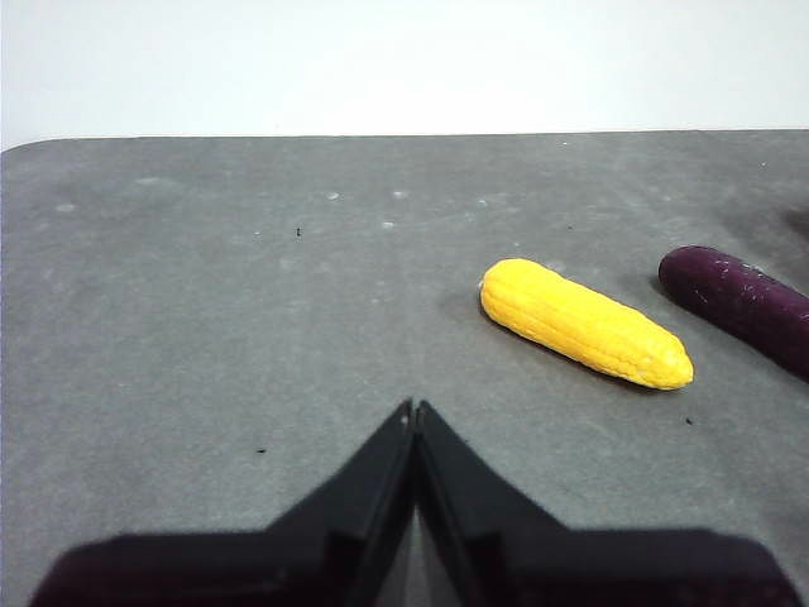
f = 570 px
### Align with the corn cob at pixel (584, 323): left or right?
Right, judging by the image.

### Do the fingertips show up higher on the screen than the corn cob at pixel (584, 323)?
No.

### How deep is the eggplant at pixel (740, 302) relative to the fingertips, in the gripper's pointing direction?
9 inches or so.

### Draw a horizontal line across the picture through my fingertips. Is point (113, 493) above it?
No.

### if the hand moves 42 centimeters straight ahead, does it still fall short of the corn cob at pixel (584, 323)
No.

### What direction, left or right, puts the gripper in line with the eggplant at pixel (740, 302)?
The eggplant at pixel (740, 302)? right.

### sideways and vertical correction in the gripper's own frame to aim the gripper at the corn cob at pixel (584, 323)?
The in-plane displacement from the gripper axis to the corn cob at pixel (584, 323) amounts to 4 inches to the right and 2 inches down.

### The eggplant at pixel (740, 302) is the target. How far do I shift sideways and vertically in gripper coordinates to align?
Shift 8 inches to the right and 2 inches down.

